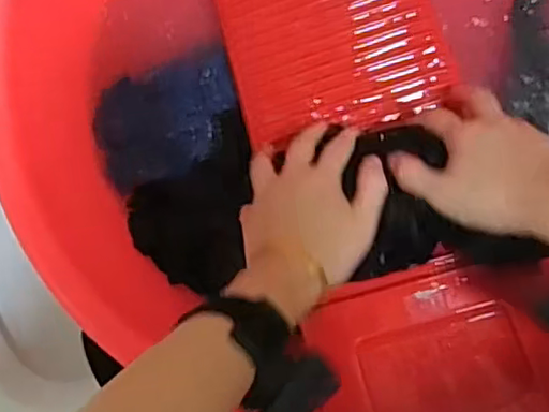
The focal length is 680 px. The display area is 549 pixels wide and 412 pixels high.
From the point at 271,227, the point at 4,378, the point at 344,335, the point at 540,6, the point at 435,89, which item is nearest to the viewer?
the point at 271,227

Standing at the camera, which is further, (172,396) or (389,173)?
(389,173)

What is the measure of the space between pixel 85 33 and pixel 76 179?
13.9 centimetres

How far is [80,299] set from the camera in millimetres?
549

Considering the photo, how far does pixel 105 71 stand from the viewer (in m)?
0.65

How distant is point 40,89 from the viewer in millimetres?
565

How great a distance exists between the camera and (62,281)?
545 mm

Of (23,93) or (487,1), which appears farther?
(487,1)

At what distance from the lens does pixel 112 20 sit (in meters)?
0.65

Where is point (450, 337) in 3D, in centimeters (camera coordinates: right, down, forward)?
(13.0, 9.7, 51.1)

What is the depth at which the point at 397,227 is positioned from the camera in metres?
0.50

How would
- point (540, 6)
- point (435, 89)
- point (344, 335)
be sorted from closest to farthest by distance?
point (344, 335), point (435, 89), point (540, 6)

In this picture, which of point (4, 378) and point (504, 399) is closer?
point (504, 399)

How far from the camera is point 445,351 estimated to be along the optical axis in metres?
0.51

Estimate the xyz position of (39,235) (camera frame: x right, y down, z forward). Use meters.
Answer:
(-0.194, 0.024, 0.545)

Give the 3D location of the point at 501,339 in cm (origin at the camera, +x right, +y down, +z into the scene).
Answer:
(16.3, 9.7, 50.1)

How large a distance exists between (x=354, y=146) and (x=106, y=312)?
24.3 centimetres

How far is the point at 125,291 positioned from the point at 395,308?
0.756 feet

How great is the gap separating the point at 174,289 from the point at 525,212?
0.35m

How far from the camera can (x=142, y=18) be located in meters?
0.66

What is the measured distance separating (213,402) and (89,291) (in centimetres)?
23.1

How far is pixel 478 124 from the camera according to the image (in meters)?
0.47

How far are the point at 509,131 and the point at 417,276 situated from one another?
0.13m
